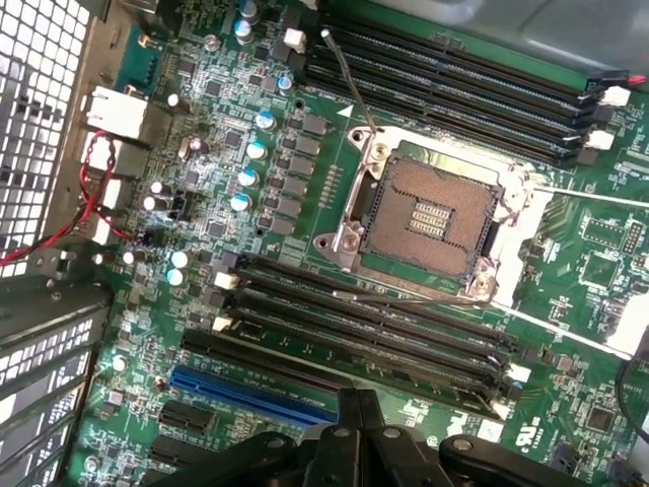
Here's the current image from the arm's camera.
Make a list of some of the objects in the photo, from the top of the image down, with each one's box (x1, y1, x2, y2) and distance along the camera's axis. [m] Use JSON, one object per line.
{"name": "green computer motherboard", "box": [66, 0, 649, 486], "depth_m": 0.203}
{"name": "red and black wire", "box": [615, 357, 649, 444], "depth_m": 0.203}

